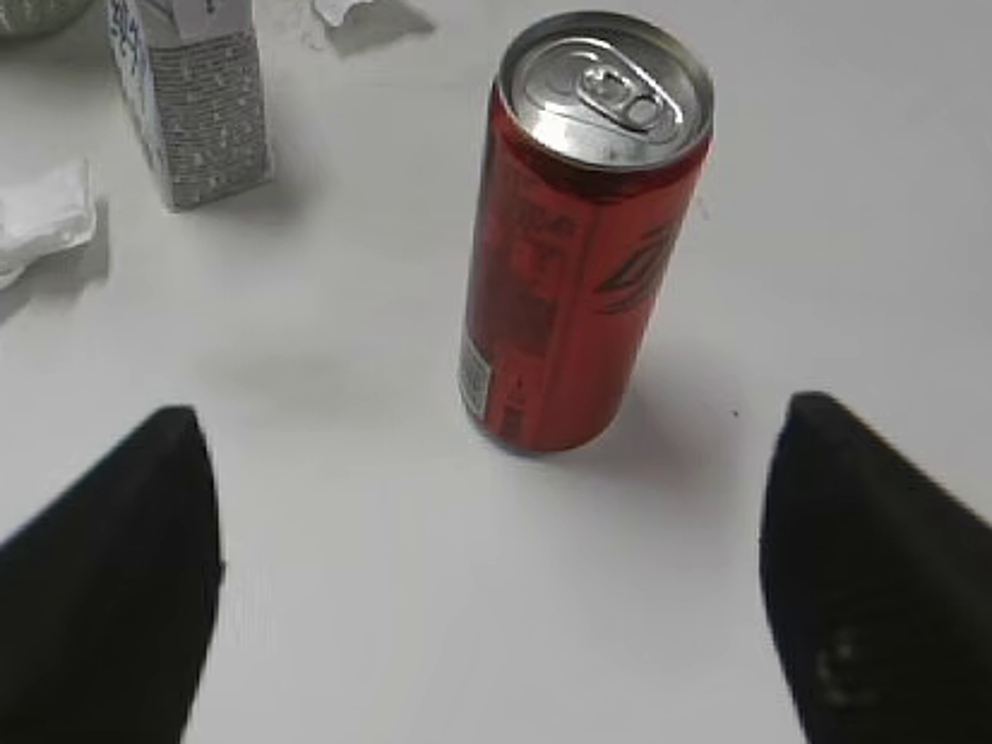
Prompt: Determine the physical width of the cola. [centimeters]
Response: ~5.2 cm.

